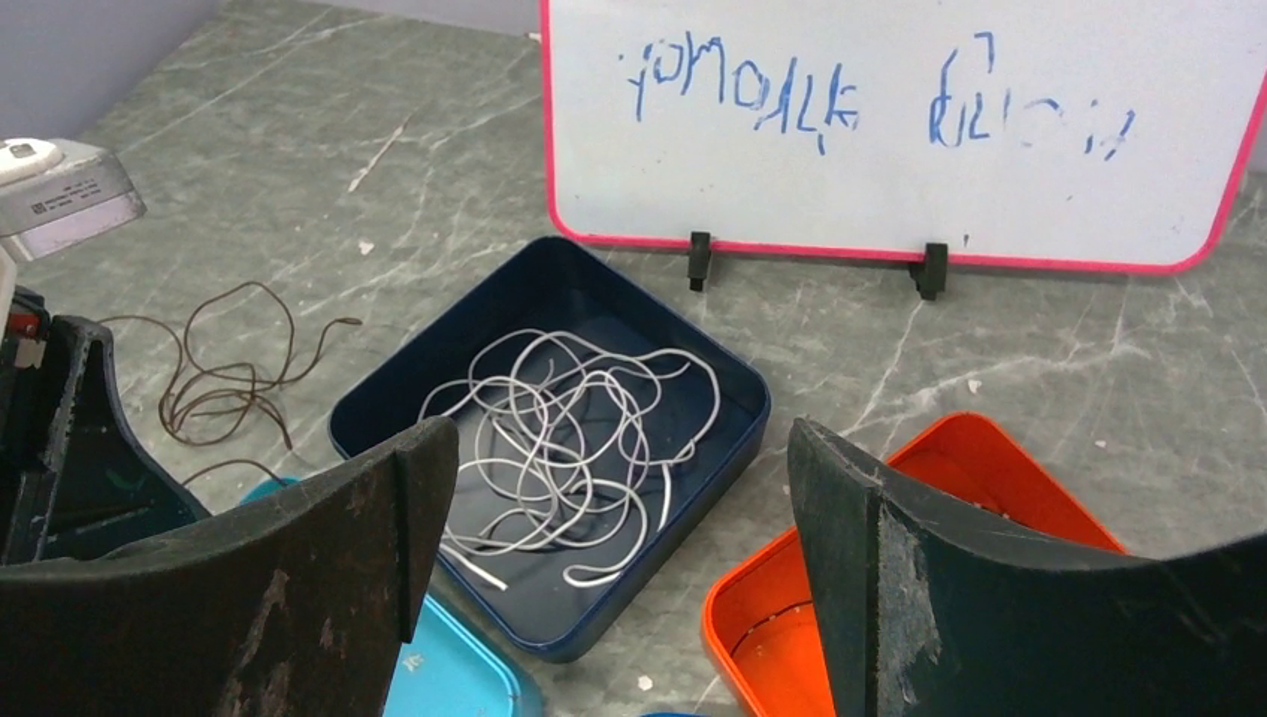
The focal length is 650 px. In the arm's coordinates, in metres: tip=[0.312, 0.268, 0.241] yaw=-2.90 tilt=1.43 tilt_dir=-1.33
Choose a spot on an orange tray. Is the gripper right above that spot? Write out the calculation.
Orange tray: pixel (961, 456)
Going straight down, the gripper lands at: (658, 619)
Gap right in the picture: about 0.175 m
Gap up in the picture: about 0.082 m
Picture right, in the arm's axes = (cos(yaw), sin(yaw)) = (cos(-2.90), sin(-2.90)) = (-0.971, -0.239)
Picture up, in the arm's axes = (-sin(yaw), cos(yaw)) = (0.239, -0.971)
Move = gap right * picture right + gap up * picture up = 0.175 * (-0.971, -0.239) + 0.082 * (0.239, -0.971) = (-0.150, -0.121) m
New position = tip + move = (0.312, 0.268) + (-0.150, -0.121) = (0.162, 0.147) m
Distance to move = sqrt((-0.150)^2 + (-0.121)^2) = 0.193 m
Lined up (within 0.02 m)? 0.193 >= 0.02, so no
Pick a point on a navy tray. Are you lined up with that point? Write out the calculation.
Navy tray: pixel (552, 292)
Going straight down, the gripper lands at: (658, 619)
Gap right in the picture: about -0.071 m
Gap up in the picture: about 0.212 m
Picture right, in the arm's axes = (cos(yaw), sin(yaw)) = (cos(-2.90), sin(-2.90)) = (-0.971, -0.239)
Picture up, in the arm's axes = (-sin(yaw), cos(yaw)) = (0.239, -0.971)
Move = gap right * picture right + gap up * picture up = -0.071 * (-0.971, -0.239) + 0.212 * (0.239, -0.971) = (0.120, -0.189) m
New position = tip + move = (0.312, 0.268) + (0.120, -0.189) = (0.432, 0.079) m
Distance to move = sqrt(0.120^2 + (-0.189)^2) = 0.224 m
Lined up (within 0.02 m)? 0.224 >= 0.02, so no
